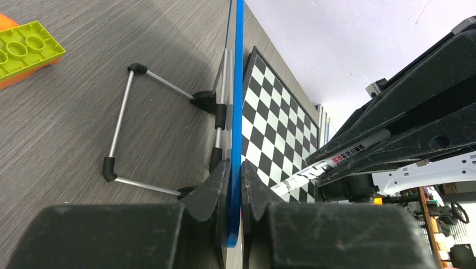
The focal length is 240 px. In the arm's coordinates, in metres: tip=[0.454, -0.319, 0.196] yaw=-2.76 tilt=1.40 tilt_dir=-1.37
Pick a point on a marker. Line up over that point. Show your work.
Marker: at (324, 165)
Where the gripper would land: (117, 201)
Error right in the image ≈ 0.064 m
Error up in the image ≈ 0.008 m
Image right, in the arm's axes = (cos(yaw), sin(yaw)) = (cos(-2.76), sin(-2.76)) = (-0.928, -0.372)
Image up, in the arm's axes = (-sin(yaw), cos(yaw)) = (0.372, -0.928)
Move = error right × image right + error up × image up = 0.064 × (-0.928, -0.372) + 0.008 × (0.372, -0.928) = (-0.056, -0.031) m
Goal = tip + move = (0.454, -0.319) + (-0.056, -0.031) = (0.398, -0.350) m
Length of the move = √((-0.056)² + (-0.031)²) = 0.064 m
Lined up to begin with (within 0.02 m)? 0.064 ≥ 0.02, so no
